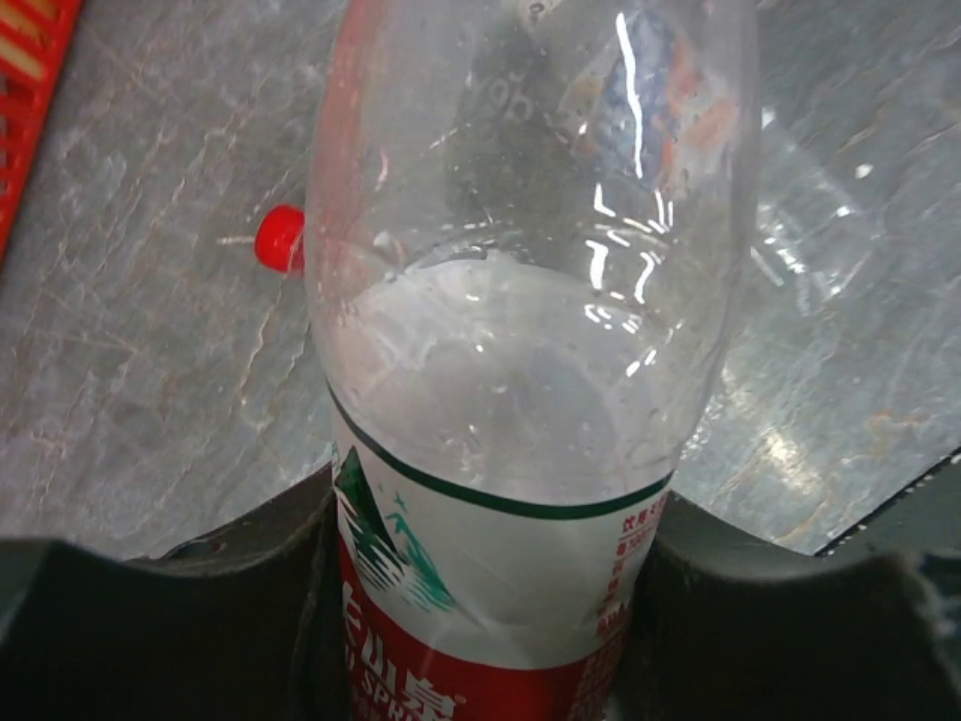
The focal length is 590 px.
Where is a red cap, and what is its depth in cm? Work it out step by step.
Pixel: (278, 244)
Endpoints: (279, 206), (279, 271)
Apparent size = 271 - 206 = 65 px
Real size ~ 3.0 cm
Distance from the camera = focal length * real size / apparent size = 590 * 3.0 / 65 = 27.2 cm
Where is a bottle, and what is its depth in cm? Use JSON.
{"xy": [496, 529], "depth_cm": 7.0}
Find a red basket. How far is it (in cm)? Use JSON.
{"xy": [38, 30], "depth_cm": 27.9}
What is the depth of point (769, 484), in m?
0.314
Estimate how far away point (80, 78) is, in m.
0.308
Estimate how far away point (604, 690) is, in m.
0.087
